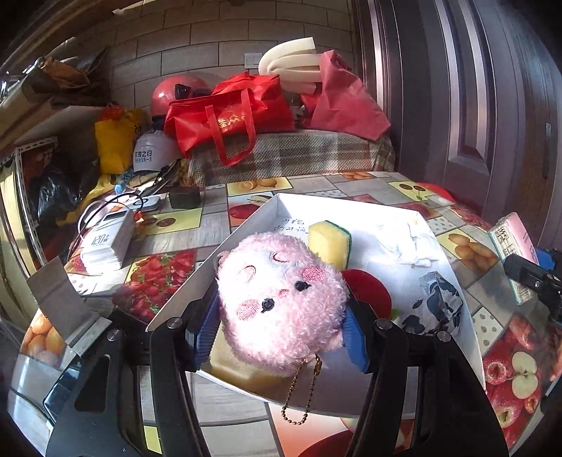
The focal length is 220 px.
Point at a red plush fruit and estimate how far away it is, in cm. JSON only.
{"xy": [365, 288], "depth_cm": 16.7}
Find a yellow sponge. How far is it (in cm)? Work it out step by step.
Position in the image: (328, 240)
Endpoints: (308, 230), (348, 254)
Size in the image = √((348 − 308)² + (254 − 230)²) = 47 px
Real size ≈ 4.8 cm
Depth = focal length × real size ÷ size in the image = 220 × 4.8 ÷ 47 = 22.5 cm
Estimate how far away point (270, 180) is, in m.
0.56
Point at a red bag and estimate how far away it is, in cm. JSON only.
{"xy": [254, 100], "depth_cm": 57.3}
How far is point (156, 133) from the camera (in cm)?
65.2
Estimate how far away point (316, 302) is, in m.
0.09
